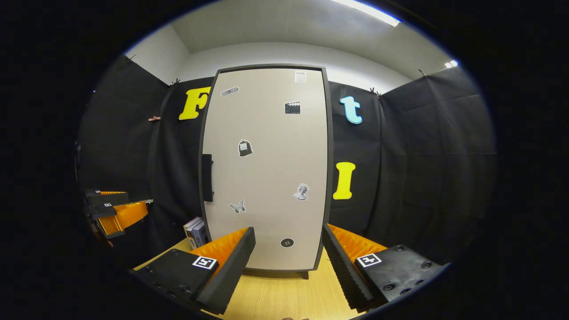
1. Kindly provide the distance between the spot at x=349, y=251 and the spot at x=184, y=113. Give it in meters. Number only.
1.122
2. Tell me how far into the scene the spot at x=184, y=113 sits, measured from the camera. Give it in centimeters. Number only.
76.2
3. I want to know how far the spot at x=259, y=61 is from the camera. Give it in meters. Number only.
1.019
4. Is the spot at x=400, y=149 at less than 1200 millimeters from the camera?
yes
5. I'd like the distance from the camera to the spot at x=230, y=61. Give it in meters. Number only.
0.925
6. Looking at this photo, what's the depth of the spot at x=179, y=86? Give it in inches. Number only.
29.2
